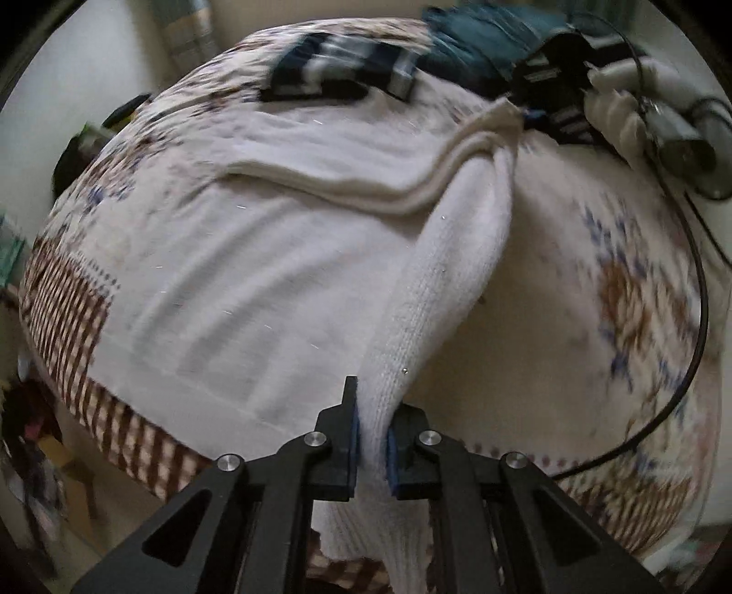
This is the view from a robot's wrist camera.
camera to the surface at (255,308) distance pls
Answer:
I'd say 0.248 m.
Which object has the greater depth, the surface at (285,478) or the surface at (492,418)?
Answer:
The surface at (492,418) lies farther out.
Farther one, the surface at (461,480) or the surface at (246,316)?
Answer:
The farther one is the surface at (246,316).
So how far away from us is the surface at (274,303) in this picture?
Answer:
Roughly 0.251 m.
